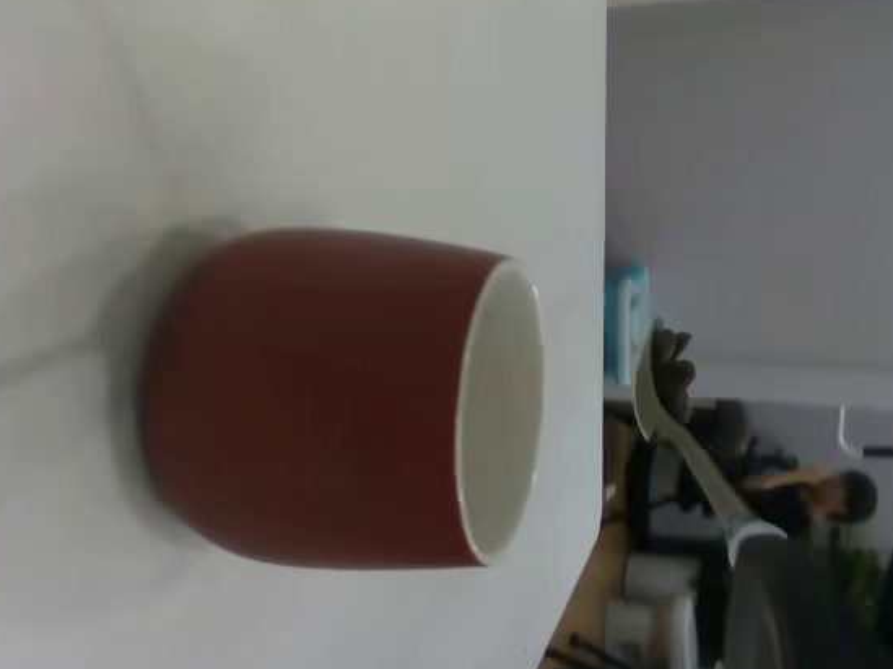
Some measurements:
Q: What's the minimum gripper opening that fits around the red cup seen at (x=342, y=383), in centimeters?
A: Just about 10.3 cm.
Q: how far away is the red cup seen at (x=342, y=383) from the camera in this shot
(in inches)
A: The depth is 8.5 in.
